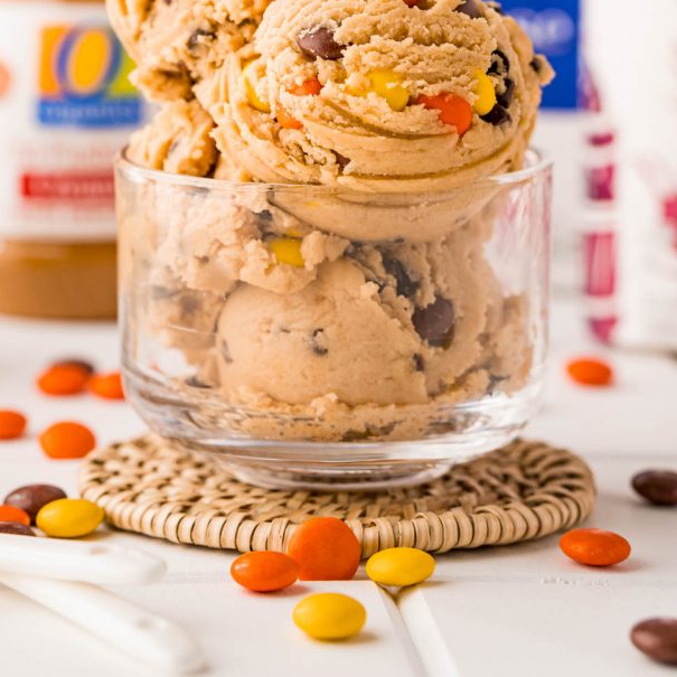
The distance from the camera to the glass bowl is 18.4 inches.
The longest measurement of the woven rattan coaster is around 4.0 inches.
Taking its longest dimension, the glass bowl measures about 3.2 inches.
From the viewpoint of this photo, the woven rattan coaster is 18.7 inches away.
